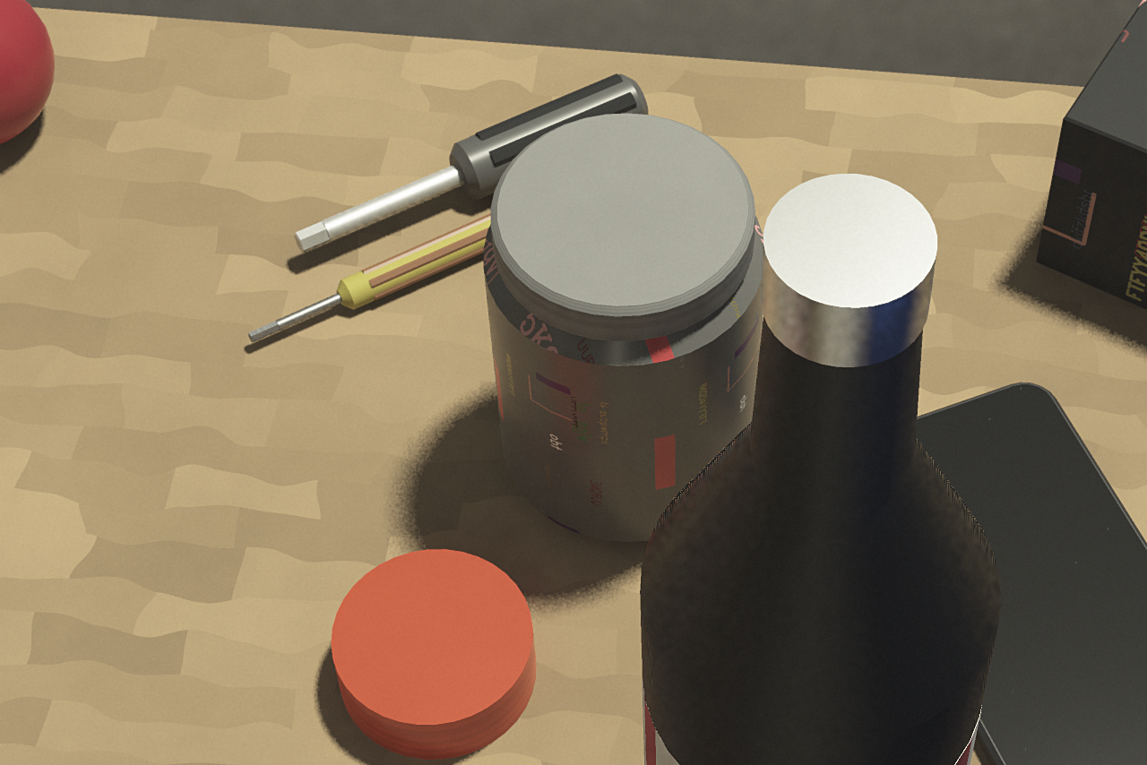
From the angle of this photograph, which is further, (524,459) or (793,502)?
(524,459)

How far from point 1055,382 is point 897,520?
1.041 feet

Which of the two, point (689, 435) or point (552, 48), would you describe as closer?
point (689, 435)

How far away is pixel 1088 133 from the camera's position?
0.738m

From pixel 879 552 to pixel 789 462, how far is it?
0.030 metres

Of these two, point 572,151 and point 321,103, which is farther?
point 321,103

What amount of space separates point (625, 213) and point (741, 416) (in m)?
0.080

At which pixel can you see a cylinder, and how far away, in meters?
(435,654), 0.694 meters

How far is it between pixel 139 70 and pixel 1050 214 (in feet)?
1.067

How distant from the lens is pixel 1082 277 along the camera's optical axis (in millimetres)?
789

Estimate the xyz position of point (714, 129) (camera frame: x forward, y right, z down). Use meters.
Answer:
(0.837, 0.049, -0.088)

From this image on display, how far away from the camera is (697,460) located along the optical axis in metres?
0.706

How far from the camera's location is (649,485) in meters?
0.707

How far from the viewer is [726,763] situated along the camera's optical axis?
0.508m

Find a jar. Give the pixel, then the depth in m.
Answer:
(621, 316), 0.647 m

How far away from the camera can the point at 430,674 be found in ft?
2.263

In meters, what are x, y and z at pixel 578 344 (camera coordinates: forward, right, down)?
(0.660, 0.001, -0.010)

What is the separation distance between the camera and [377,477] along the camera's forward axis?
756 millimetres

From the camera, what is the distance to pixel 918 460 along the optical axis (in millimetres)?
470
